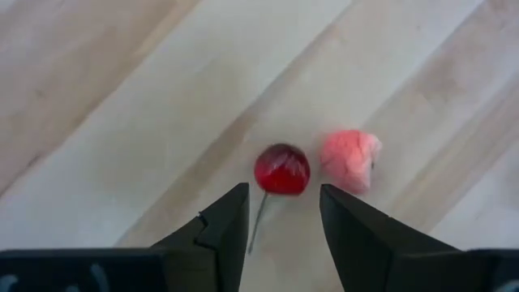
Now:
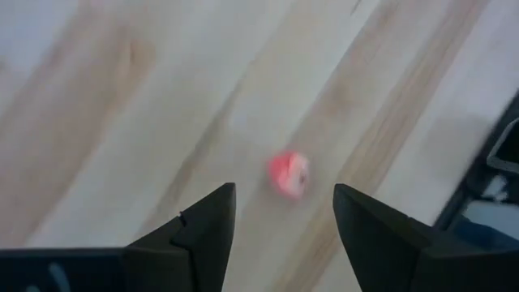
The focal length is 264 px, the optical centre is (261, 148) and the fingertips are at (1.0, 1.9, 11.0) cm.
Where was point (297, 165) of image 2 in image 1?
[371, 147]
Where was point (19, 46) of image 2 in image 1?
out of view
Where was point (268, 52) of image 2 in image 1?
out of view
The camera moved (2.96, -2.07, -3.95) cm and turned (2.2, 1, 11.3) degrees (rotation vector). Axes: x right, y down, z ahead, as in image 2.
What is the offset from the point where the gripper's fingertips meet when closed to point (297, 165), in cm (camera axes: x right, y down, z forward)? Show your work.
In image 1: (371, 147)
Lens distortion: small
With the camera's turn undone = (371, 147) rotated by (-2.2, -1, -11.3) degrees = (364, 136)
Shift in x = 364 - 297 = 67 px
Pixels from centre = 364 - 261 = 103 px
Depth = (focal length * move right - pixels from centre * move ahead) / shift = (264 * 2.96 - 103 * (-3.95)) / 67 = (781.44 - (-406.85)) / 67 = 1188.29 / 67 = 17.7 cm
Right of the camera = (x - centre x) * depth / focal length = (297 - 261) * 17.7 / 264 = 2.4 cm
Down from the camera = (y - centre y) * depth / focal length = (165 - 148) * 17.7 / 264 = 1.1 cm
Offset = (right, down, depth) - fingertips = (2.4, 1.1, 17.7) - (1.0, 1.9, 11.0) = (1.4, -0.8, 6.7) cm
Between the fingers? no
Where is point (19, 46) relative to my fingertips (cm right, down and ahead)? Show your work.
In image 1: out of view, so can't triangulate
Depth by eye: about 13.2 cm
Right of the camera: about -12.3 cm
Down from the camera: about -5.2 cm
Offset = (right, down, depth) - fingertips = (-12.3, -5.2, 13.2) - (1.0, 1.9, 11.0) = (-13.3, -7.1, 2.2) cm
Between the fingers? no
